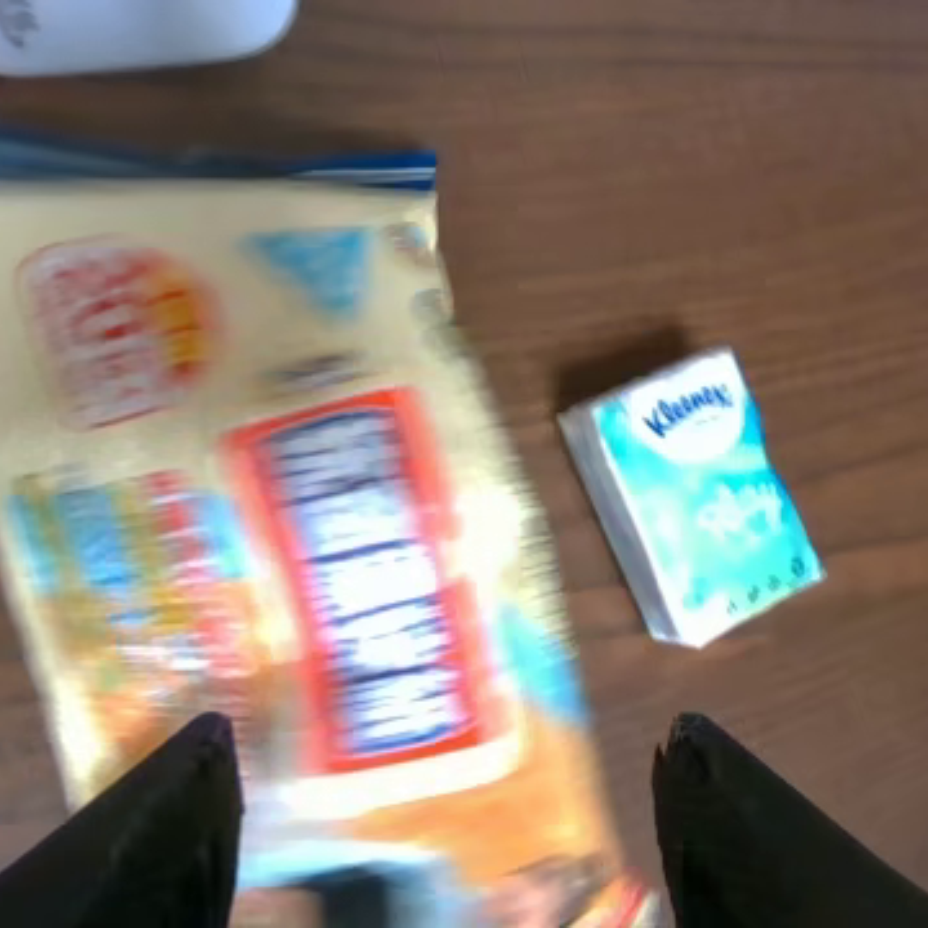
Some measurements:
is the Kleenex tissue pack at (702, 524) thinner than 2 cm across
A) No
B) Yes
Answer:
A
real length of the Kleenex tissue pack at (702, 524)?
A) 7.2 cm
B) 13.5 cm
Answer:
A
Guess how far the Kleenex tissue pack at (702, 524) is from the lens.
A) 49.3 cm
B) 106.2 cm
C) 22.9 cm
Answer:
C
